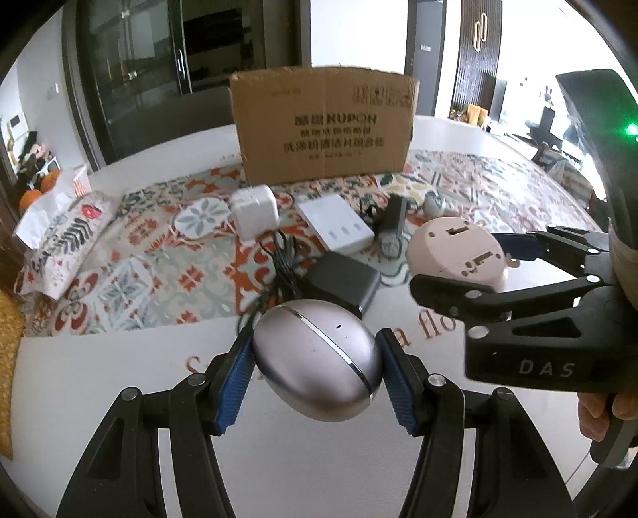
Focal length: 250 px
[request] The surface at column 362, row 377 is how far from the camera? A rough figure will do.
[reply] 9 centimetres
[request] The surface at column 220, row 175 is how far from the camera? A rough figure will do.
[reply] 35 centimetres
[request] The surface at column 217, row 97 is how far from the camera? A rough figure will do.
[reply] 54 centimetres
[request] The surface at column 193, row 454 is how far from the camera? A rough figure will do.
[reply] 4 centimetres
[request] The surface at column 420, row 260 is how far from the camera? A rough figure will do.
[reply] 14 centimetres
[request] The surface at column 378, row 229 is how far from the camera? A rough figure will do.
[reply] 23 centimetres
